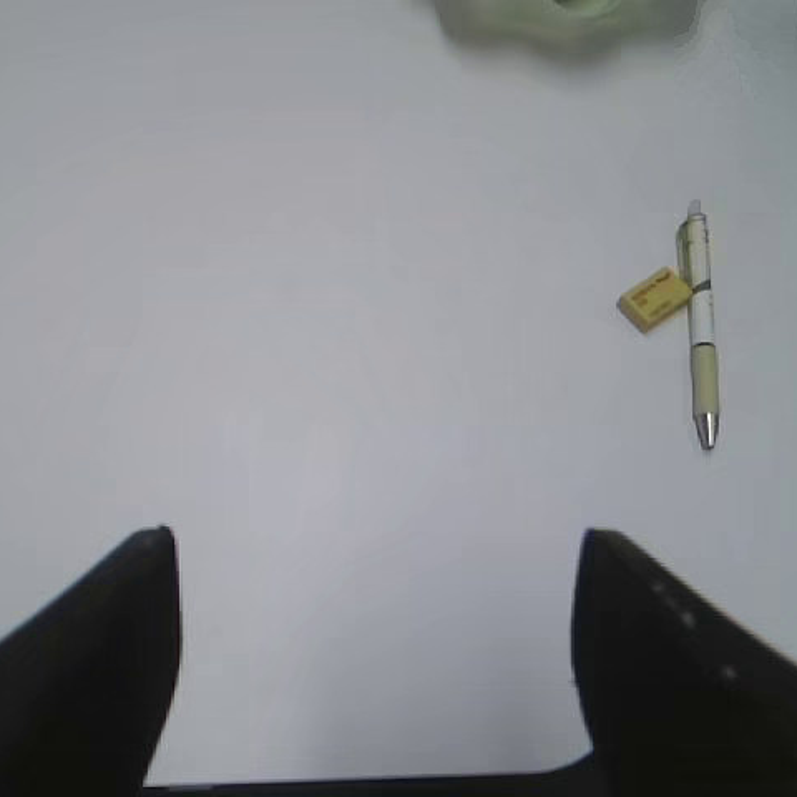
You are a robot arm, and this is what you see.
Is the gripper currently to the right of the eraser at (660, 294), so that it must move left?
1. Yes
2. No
2. No

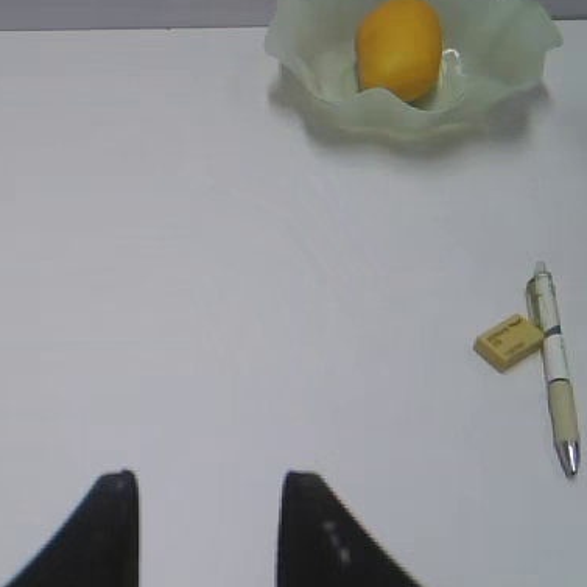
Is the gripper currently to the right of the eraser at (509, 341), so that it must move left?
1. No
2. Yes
1. No

